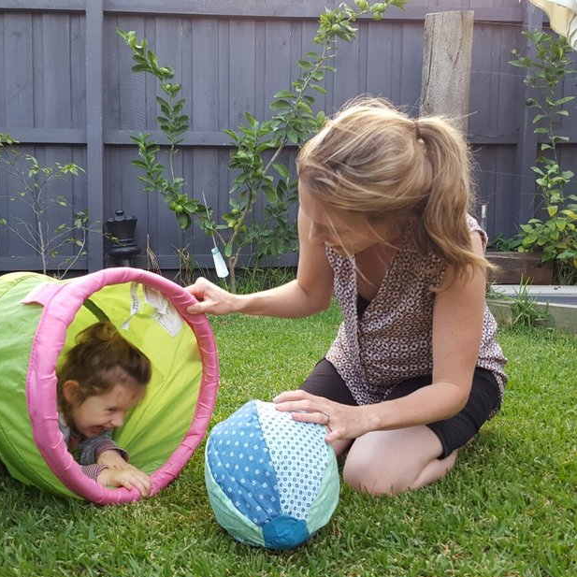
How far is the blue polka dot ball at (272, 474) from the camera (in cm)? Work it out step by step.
Edge pixels: (271, 403), (271, 549)
Physical size ≈ 32.0 cm
Apparent size = 549 - 403 = 146 px
Focal length ≈ 750 px
Distance from the camera = focal length · physical size / apparent size = 750 · 32.0 / 146 = 164.4 cm
